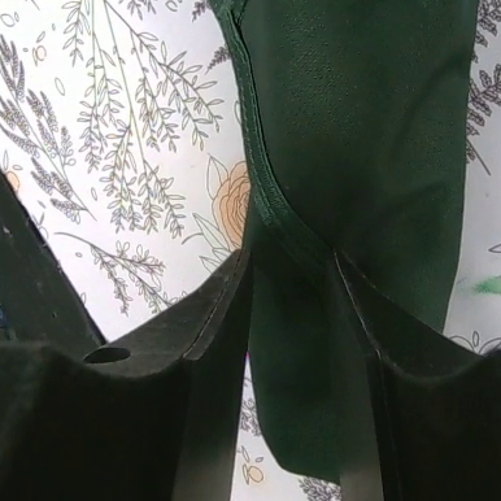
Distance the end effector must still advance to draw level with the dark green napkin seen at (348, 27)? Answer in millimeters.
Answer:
25
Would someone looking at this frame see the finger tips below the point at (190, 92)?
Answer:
yes
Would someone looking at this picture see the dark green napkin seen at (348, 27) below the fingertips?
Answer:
no
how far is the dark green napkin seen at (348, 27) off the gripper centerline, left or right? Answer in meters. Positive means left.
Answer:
-0.014
